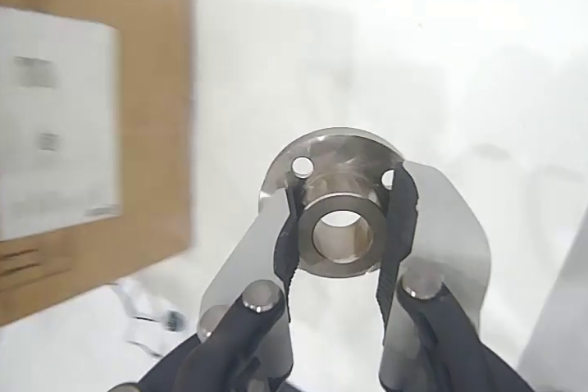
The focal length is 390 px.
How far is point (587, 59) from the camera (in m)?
0.178
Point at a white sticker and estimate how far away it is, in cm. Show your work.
Position in the image: (44, 73)
Edge pixels: (43, 14), (55, 229)
Size in pixels = sqrt((55 - 43)^2 + (229 - 14)^2) = 215 px
Physical size ≈ 12.8 cm
Depth = focal length * physical size / size in pixels = 390 * 12.8 / 215 = 23.2 cm
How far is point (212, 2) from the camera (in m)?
0.284
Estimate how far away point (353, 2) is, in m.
0.230
